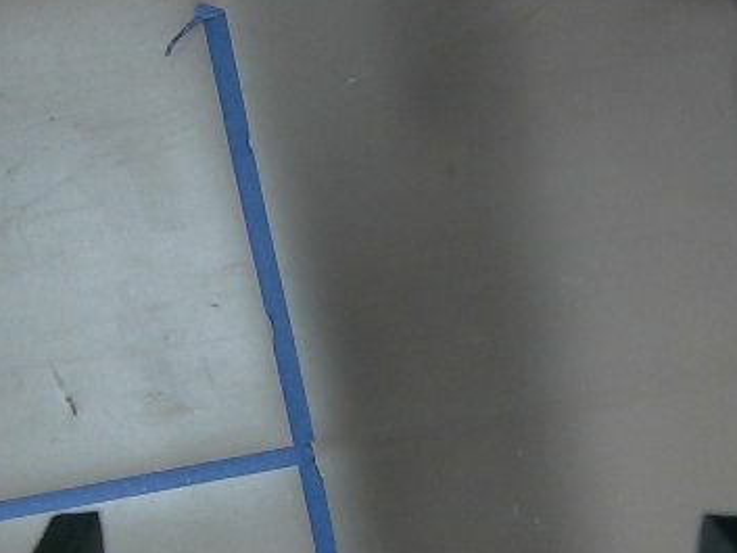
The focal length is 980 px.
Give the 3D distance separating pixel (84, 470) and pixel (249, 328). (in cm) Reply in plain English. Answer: The distance is about 10.4 centimetres.
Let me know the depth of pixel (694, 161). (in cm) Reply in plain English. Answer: Roughly 42.1 centimetres from the viewpoint.
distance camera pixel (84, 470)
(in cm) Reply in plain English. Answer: 44.9 centimetres from the camera.
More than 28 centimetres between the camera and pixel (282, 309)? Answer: Yep.
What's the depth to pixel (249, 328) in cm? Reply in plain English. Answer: That's 43.2 centimetres.
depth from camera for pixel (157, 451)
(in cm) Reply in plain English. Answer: About 44.8 centimetres from the camera.
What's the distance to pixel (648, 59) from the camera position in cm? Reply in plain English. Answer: I'd say 40.6 centimetres.
